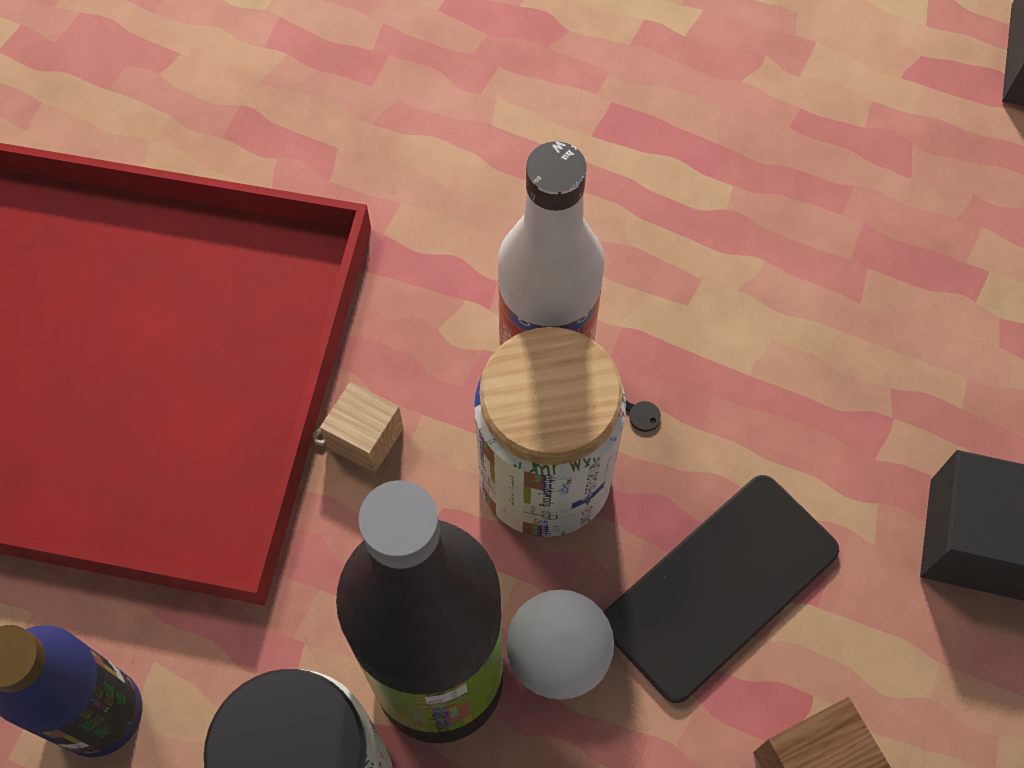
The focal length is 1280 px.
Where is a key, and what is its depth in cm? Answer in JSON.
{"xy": [643, 415], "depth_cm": 82.5}
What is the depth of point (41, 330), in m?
0.851
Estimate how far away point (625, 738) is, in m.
0.745
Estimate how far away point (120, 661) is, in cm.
76.3
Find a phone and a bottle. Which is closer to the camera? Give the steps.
Phone: at (719, 587), depth ≈ 77.3 cm
Bottle: at (551, 251), depth ≈ 67.7 cm
Compare the depths: 67.7 < 77.3
Closer: bottle
